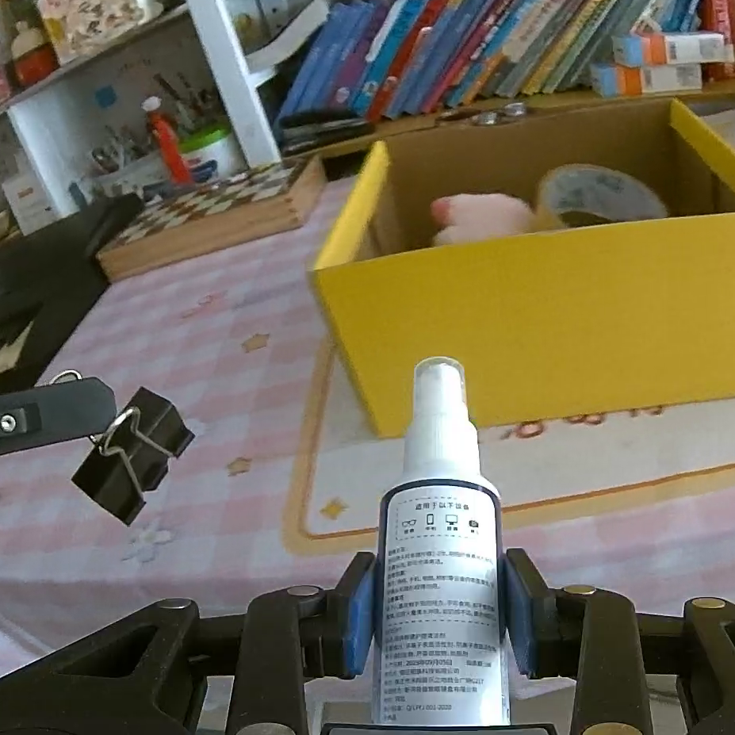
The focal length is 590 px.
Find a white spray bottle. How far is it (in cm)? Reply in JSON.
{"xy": [440, 572], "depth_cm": 12.0}
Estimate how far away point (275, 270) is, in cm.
56.0
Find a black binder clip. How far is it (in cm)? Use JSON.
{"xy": [135, 453], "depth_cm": 17.4}
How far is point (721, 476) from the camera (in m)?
0.28
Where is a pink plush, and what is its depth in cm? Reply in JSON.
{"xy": [480, 216], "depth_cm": 37.8}
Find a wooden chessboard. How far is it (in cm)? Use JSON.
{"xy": [218, 216], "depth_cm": 61.3}
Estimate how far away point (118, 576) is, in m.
0.32
